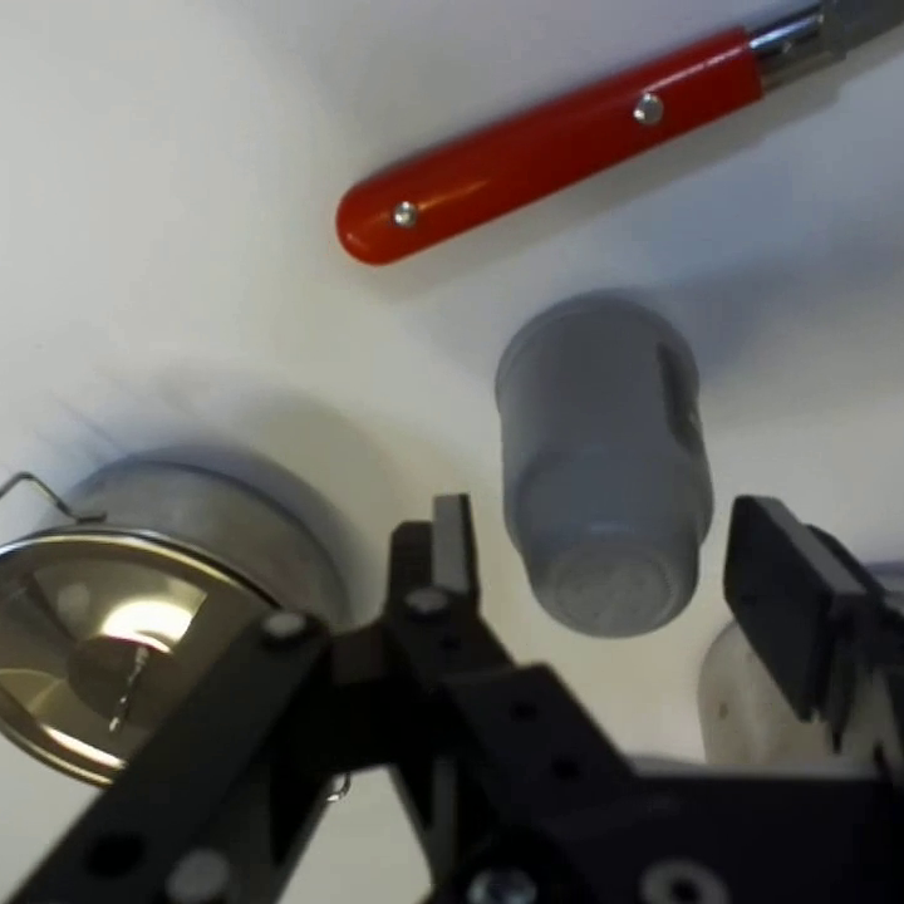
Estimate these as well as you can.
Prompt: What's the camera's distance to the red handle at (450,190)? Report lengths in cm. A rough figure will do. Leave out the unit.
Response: 19

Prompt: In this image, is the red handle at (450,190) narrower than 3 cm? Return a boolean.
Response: true

